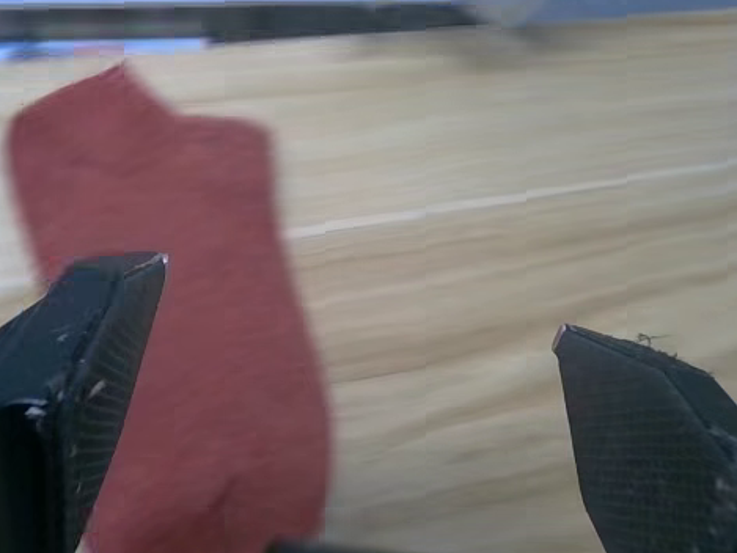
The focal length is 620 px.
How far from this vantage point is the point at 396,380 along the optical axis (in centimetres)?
21.9

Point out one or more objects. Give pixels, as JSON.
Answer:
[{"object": "sock", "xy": [184, 376]}]

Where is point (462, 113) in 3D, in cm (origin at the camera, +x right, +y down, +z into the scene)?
(4.4, -7.6, 29.5)

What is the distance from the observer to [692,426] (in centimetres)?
7.4

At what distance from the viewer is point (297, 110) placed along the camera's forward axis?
0.939 feet

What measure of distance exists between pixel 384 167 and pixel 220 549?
16.7 centimetres

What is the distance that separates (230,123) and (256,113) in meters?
0.026

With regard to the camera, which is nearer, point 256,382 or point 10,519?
point 10,519

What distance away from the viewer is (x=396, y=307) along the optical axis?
23.5 centimetres

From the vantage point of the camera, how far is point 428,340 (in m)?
0.229

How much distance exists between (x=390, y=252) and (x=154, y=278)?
160 mm

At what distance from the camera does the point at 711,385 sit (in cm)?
8.2

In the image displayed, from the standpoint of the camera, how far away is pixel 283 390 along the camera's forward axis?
19.9 cm

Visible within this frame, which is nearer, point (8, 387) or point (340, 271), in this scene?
point (8, 387)

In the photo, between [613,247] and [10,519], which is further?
[613,247]

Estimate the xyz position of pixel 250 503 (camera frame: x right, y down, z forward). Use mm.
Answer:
(-36, 68, 182)

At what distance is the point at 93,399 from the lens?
0.068 meters

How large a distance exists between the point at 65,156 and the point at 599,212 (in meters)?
0.222
